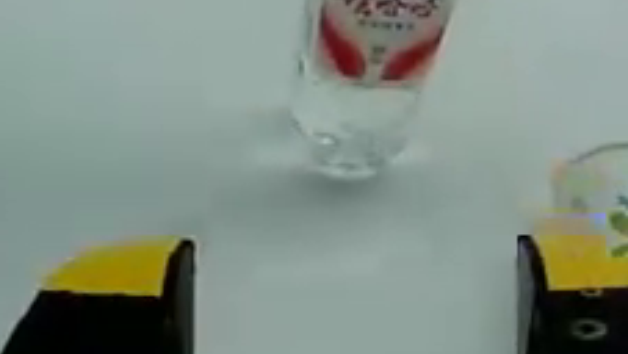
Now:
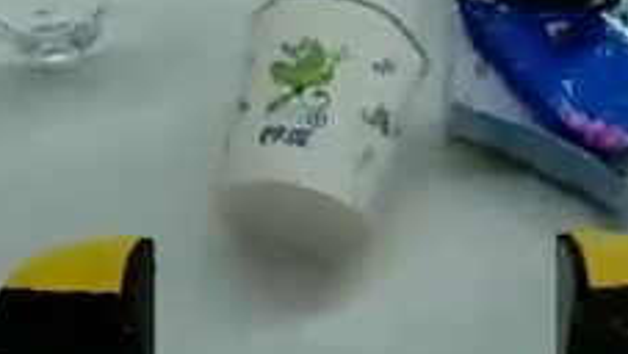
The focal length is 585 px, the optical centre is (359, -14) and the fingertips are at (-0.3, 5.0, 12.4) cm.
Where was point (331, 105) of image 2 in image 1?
out of view
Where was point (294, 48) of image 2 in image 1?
out of view
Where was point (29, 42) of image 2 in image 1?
[322, 150]
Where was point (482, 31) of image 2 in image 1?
out of view
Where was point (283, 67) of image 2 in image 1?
[622, 218]
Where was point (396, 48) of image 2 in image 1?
out of view
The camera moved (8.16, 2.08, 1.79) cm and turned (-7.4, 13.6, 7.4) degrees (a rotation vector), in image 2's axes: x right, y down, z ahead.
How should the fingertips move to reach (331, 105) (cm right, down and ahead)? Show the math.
In image 1: out of view, so can't triangulate
Estimated depth ~ 18.3 cm
Right of the camera = (x - centre x) * depth / focal length = (331 - 359) * 18.3 / 585 = -0.9 cm
Down from the camera = (y - centre y) * depth / focal length = (105 - (-14)) * 18.3 / 585 = 3.7 cm
Offset = (right, down, depth) - fingertips = (-0.9, 3.7, 18.3) - (-0.3, 5.0, 12.4) = (-0.6, -1.3, 5.9) cm
Between the fingers? no
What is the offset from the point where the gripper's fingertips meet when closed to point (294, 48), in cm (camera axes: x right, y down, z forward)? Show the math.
In image 1: out of view, so can't triangulate
Estimated depth ~ 20.0 cm
Right of the camera = (x - centre x) * depth / focal length = (294 - 359) * 20.0 / 585 = -2.2 cm
Down from the camera = (y - centre y) * depth / focal length = (48 - (-14)) * 20.0 / 585 = 2.1 cm
Offset = (right, down, depth) - fingertips = (-2.2, 2.1, 20.0) - (-0.3, 5.0, 12.4) = (-1.9, -2.9, 7.6) cm
Between the fingers? no
